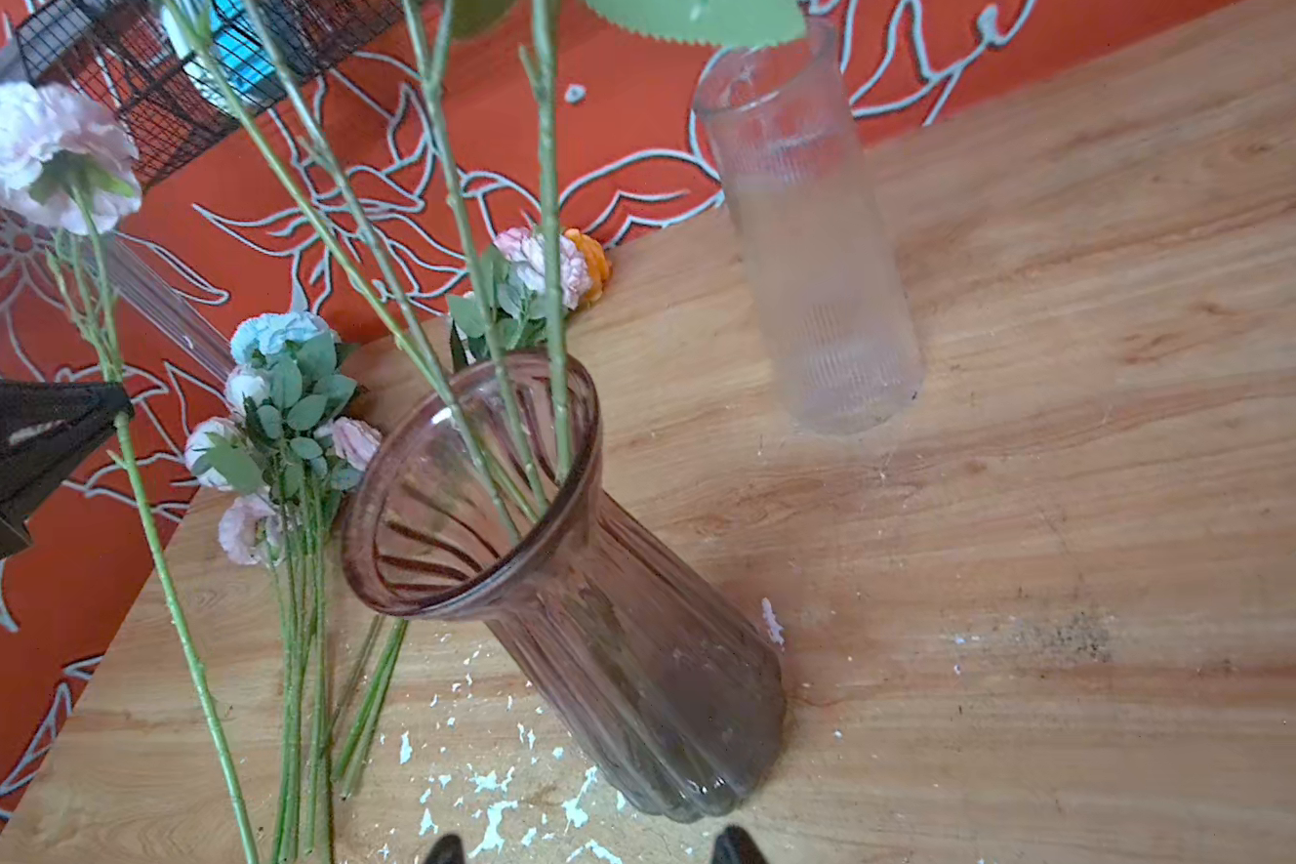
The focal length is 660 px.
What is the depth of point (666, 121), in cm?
60.5
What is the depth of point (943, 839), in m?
0.27
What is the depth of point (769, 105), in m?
0.29
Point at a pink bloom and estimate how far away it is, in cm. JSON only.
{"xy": [351, 435], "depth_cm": 62.3}
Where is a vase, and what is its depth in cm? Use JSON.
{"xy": [625, 638], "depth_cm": 24.1}
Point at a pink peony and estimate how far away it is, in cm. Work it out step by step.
Location: (39, 122)
Opposite edges: (28, 220), (92, 101)
Size in the image = √((92 - 28)² + (220 - 101)²) = 135 px
Real size ≈ 7.6 cm
Depth = focal length × real size / size in the image = 660 × 7.6 / 135 = 37.2 cm
